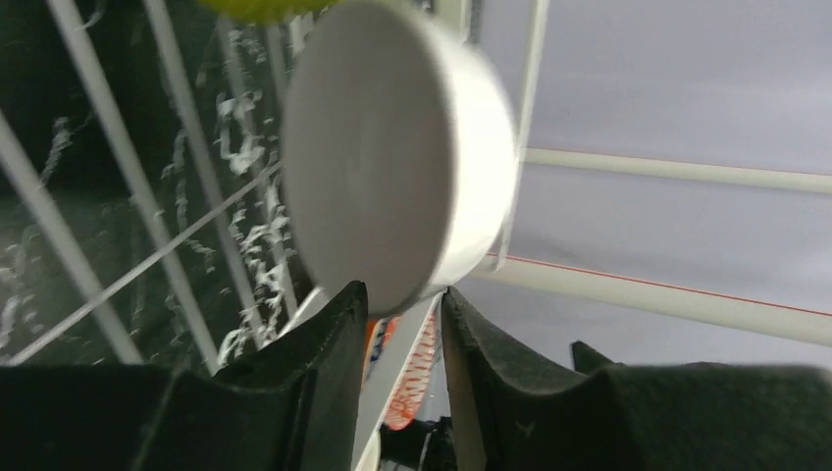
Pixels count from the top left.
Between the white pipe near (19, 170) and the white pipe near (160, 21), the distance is 7.9 cm.
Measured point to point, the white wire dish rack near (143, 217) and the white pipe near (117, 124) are 3.9 cm apart.
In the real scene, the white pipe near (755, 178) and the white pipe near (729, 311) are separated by 42.3 cm, point to point.
